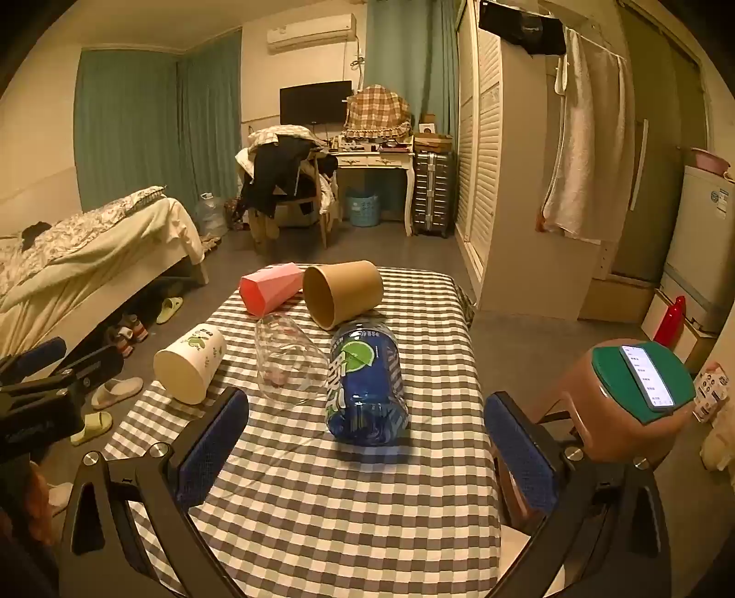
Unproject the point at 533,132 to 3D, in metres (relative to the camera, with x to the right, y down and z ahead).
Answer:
(0.668, -0.709, 0.833)

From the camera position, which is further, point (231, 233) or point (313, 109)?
point (231, 233)

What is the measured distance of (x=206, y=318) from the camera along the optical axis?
1.29 m

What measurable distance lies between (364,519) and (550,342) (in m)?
1.25

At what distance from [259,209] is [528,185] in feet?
5.06

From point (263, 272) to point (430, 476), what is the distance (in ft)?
1.17

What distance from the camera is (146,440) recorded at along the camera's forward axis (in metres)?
0.21

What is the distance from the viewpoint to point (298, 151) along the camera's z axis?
1420 millimetres

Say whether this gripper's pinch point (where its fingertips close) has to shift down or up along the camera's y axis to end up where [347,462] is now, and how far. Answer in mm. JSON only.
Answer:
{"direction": "down", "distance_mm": 94}

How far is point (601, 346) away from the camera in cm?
39.6

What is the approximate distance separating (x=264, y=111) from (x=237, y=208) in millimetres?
1384

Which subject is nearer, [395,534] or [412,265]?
[395,534]

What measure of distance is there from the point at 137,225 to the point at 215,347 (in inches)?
47.55

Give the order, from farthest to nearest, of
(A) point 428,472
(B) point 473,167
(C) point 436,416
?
(B) point 473,167
(C) point 436,416
(A) point 428,472

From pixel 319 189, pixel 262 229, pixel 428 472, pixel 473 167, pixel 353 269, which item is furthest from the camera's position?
pixel 262 229

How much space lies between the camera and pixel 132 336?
1059mm

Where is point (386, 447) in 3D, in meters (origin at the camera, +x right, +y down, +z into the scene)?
(0.016, 0.121, 0.227)

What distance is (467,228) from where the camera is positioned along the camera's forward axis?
1844mm

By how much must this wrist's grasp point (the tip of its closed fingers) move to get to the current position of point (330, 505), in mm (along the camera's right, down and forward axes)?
(-30, 116, 51)

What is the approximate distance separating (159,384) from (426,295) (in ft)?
1.38

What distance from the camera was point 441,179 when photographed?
2012 mm

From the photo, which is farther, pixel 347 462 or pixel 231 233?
pixel 231 233

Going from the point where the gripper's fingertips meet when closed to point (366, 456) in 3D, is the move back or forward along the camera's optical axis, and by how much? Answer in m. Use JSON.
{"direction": "forward", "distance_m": 0.092}

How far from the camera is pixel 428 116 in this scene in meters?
2.07

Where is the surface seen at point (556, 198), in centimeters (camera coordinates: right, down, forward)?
(79.8, -46.7, 93.8)

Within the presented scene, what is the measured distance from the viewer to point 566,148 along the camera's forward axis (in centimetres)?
81.0

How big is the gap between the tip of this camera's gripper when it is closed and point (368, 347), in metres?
0.12
